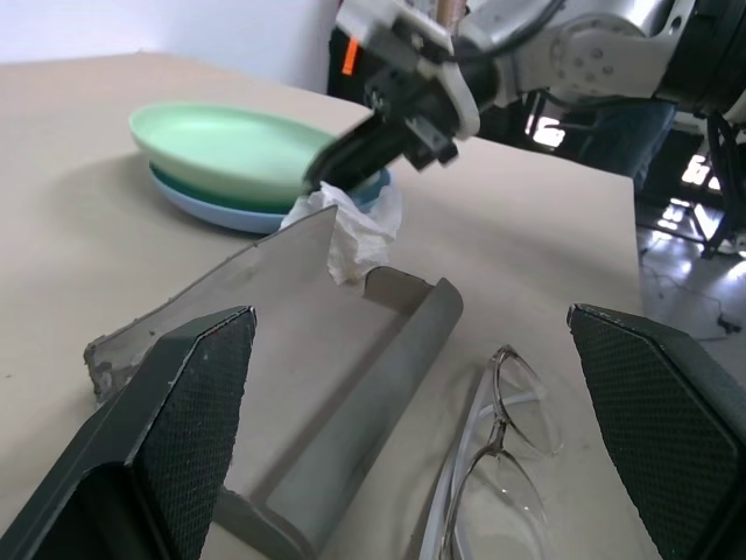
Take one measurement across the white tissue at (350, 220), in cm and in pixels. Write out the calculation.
Real size ~ 5.7 cm
Endpoints: (320, 190), (387, 257)
Size in pixels = sqrt((387 - 320)**2 + (257 - 190)**2) = 95 px
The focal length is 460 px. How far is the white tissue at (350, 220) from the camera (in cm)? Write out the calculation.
Depth = focal length * real size / size in pixels = 460 * 5.7 / 95 = 27.6 cm
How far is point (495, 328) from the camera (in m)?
0.271
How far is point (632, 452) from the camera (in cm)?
7.7
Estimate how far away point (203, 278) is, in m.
0.206
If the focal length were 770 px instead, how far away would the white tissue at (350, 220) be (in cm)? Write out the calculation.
Depth = focal length * real size / size in pixels = 770 * 5.7 / 95 = 46.2 cm
